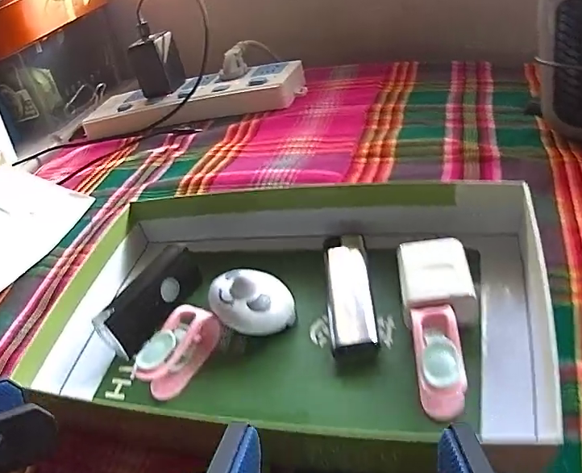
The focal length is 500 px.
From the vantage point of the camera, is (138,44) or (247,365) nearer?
(247,365)

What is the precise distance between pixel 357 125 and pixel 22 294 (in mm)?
299

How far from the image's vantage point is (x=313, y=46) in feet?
1.961

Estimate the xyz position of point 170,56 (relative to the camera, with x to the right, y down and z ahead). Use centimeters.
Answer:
(-13.5, -20.1, 51.5)

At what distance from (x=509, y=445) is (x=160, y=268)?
19.4cm

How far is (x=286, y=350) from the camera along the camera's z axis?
0.751ft

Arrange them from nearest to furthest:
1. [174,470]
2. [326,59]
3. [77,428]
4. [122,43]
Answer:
[174,470] < [77,428] < [326,59] < [122,43]

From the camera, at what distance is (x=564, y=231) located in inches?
9.99

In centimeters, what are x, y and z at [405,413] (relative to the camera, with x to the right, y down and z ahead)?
(4.6, 7.1, 18.8)

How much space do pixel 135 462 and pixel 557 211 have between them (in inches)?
10.62

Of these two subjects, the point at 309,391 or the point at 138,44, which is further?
the point at 138,44

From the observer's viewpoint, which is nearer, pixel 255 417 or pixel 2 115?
pixel 255 417

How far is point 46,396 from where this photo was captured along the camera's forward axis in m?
0.199

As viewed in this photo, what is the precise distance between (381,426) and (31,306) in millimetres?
263

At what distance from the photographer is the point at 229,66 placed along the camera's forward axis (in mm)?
503

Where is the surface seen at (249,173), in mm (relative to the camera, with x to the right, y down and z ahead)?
(-31, -47, 368)

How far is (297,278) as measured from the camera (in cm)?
26.8

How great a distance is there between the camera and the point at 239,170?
0.377 meters

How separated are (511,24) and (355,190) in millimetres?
360

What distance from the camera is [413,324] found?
0.651 feet

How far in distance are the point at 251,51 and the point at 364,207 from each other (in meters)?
0.341

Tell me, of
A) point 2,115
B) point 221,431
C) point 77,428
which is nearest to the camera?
point 221,431

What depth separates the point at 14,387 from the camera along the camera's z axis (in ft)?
0.537
